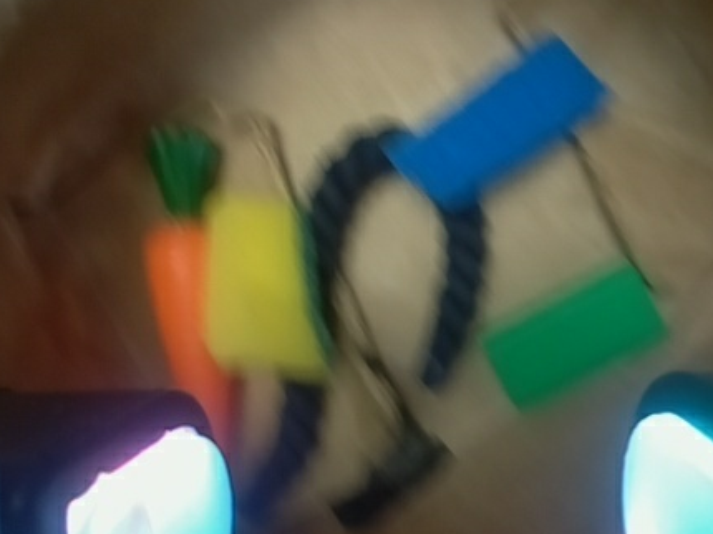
1. In terms of depth, which comes first from the camera: the yellow sponge near <262, 287> or the flat green rectangle? Format: JSON
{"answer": "yellow sponge"}
2. How long would the flat green rectangle be if I held it up to a ruler? Report lengths in millimeters. A rough figure will do. Format: JSON
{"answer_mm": 62}
3. Determine the distance from the yellow sponge near <262, 287> to the orange carrot near <176, 287>. Report lengths in millimeters. A rough figure will do. Format: JSON
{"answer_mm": 41}
4. I'm about to grab the flat green rectangle. How wide is it? Report lengths in millimeters. A rough figure will do. Format: JSON
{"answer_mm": 32}
5. How far apart, point to point, are the blue sponge near <494, 125> and the flat green rectangle near <574, 335>? Report lengths in millimeters. A rough figure will do. Format: JSON
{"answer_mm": 81}
6. What's the range from the camera to the brown paper bag? Report lengths in millimeters. A rough figure will do. Format: JSON
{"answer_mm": 194}
7. depth of the orange carrot
Report lengths in millimeters. A rough figure will do. Format: JSON
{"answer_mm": 186}
